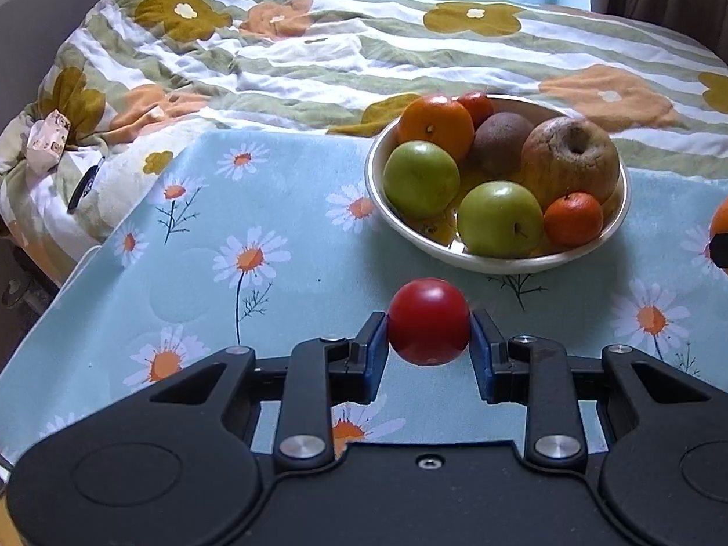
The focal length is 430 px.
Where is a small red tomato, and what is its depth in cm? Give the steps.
Pixel: (428, 313)
Edge pixels: (428, 278), (428, 365)
Size in the image = 365 - 278 = 87 px
Physical size: about 3.0 cm
Depth = focal length * physical size / size in the image = 430 * 3.0 / 87 = 14.8 cm
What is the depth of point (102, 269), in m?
0.27
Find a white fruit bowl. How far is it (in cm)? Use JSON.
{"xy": [454, 255], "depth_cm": 25.9}
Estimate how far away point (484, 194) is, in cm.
26.6
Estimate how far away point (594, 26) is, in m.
1.03
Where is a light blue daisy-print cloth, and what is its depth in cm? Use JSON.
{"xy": [257, 237], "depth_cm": 32.1}
